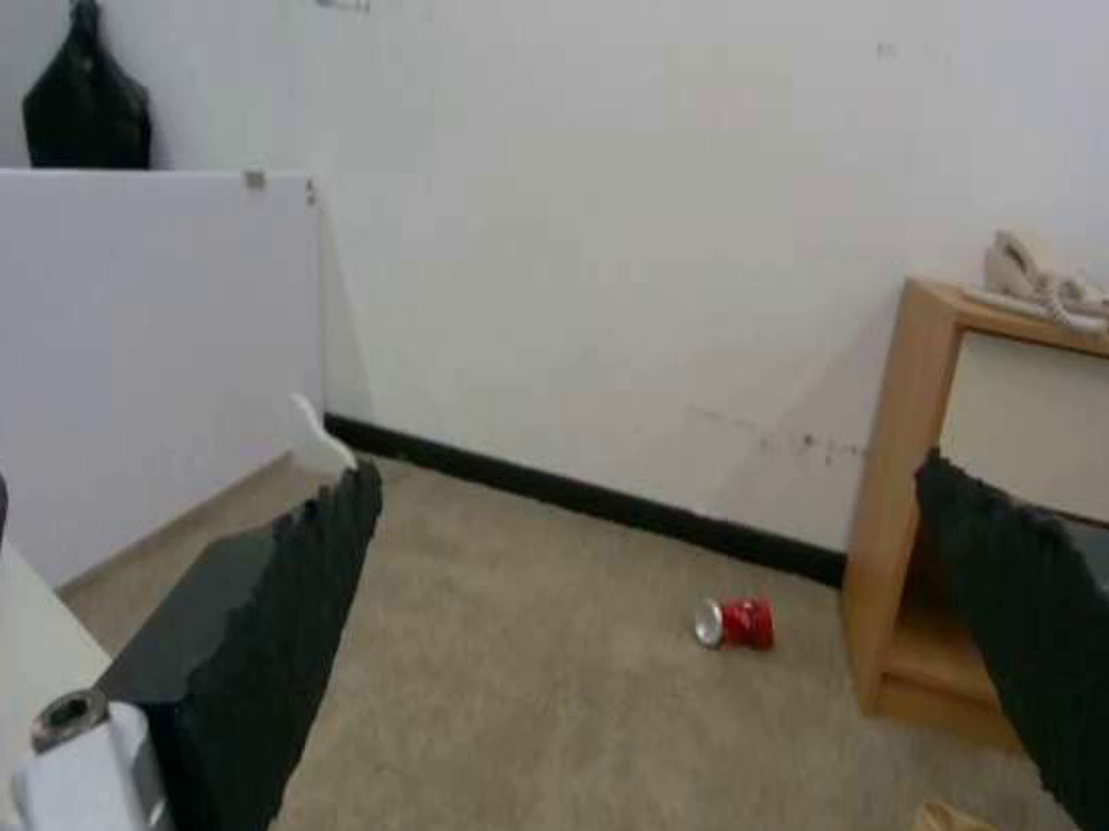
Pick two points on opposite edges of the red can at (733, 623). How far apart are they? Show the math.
Real size ≈ 12.0 cm
Opposite edges: (694, 623), (772, 623)
Apparent size = 772 − 694 = 78 px
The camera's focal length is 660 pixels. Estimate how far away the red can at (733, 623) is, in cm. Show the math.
Depth = focal length × real size ÷ apparent size = 660 × 12.0 ÷ 78 = 101.5 cm
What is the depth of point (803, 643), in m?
1.065
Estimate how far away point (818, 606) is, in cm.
116.0
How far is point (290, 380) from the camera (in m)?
1.271
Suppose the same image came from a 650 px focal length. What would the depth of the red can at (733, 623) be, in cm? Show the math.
Depth = focal length × real size ÷ apparent size = 650 × 12.0 ÷ 78 = 100.0 cm
